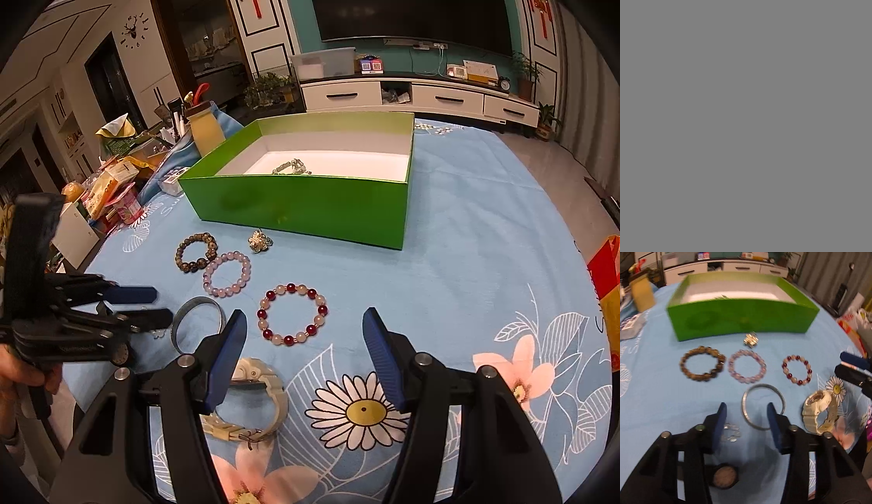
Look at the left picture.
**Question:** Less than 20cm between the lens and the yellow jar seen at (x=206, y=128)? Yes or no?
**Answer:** No.

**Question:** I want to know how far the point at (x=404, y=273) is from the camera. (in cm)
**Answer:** Approximately 19.4cm.

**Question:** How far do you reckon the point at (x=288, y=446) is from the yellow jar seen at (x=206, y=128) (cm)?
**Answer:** Approximately 54.7cm.

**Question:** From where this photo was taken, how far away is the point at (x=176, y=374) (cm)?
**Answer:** Approximately 6.4cm.

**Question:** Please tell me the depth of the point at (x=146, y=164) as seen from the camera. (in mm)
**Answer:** Approximately 460mm.

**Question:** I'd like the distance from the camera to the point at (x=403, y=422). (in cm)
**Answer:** Approximately 11.6cm.

